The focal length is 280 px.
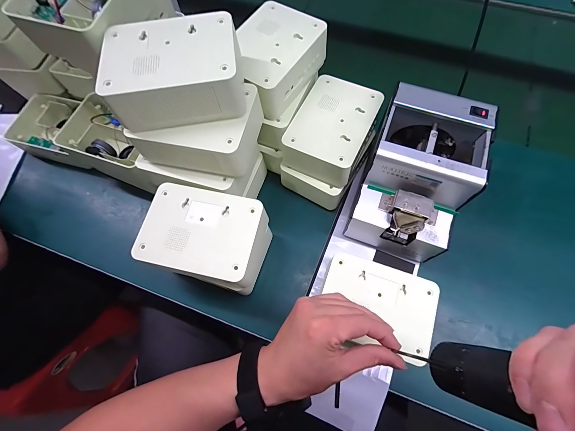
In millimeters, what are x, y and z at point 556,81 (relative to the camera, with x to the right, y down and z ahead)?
(526, -262, 542)

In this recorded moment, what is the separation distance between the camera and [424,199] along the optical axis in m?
0.35

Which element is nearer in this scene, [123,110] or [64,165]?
[123,110]

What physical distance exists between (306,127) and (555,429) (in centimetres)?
35.2

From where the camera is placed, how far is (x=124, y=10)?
325 mm

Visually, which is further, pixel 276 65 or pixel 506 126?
pixel 506 126

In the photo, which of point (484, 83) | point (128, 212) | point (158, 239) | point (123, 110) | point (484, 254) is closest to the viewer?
point (123, 110)

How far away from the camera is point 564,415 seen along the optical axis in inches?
4.54

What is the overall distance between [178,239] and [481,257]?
0.43 metres

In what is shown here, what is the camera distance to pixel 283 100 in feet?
1.24

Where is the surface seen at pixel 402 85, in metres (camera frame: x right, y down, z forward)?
(0.147, -0.166, 0.357)

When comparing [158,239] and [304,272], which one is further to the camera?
[304,272]

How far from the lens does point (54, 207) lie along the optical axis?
477mm

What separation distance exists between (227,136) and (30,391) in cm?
77.4

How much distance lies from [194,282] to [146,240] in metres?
0.12

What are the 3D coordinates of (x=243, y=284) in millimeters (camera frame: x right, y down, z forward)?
(-51, 81, 330)

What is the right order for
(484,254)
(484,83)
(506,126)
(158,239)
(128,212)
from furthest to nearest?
(484,83) → (506,126) → (128,212) → (484,254) → (158,239)

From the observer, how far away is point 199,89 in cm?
27.7

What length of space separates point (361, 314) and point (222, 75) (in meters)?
0.27

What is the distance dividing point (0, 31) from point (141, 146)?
29.4cm

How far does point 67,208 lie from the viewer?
47.5 cm

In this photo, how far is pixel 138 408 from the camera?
0.28 metres

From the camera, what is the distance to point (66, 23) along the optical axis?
31.7 centimetres
